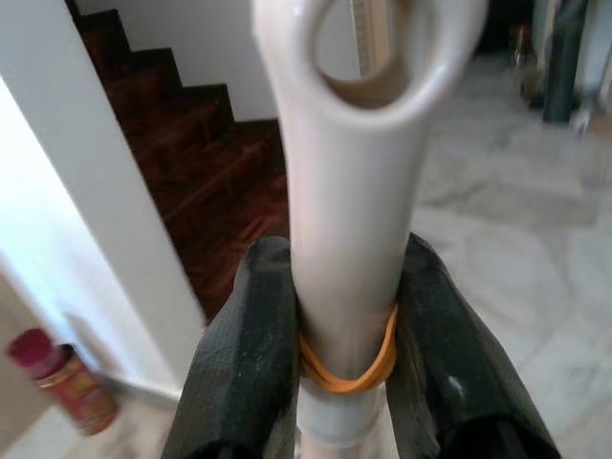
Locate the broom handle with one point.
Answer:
(355,192)

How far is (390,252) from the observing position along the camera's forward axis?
0.064 m

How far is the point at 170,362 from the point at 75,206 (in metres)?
0.416

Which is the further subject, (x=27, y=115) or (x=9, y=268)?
(x=9, y=268)

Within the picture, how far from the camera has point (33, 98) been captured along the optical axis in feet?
1.924

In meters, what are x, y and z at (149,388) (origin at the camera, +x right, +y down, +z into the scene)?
(-0.402, 0.402, 0.972)

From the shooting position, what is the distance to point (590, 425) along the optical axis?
81.9 cm

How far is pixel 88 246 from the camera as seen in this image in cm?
74.1

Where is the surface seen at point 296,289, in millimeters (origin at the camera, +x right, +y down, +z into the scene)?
(-2, 11, 71)

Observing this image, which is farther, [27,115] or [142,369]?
[142,369]

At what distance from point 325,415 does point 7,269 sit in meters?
1.119

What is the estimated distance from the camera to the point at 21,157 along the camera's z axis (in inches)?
26.07

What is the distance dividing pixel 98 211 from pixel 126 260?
11.5 centimetres

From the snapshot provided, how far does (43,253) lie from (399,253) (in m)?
0.957

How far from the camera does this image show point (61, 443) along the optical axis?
3.242ft

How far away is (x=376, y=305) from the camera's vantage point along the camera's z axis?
0.223 feet

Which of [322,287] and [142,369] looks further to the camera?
[142,369]

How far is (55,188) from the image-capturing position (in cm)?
67.5
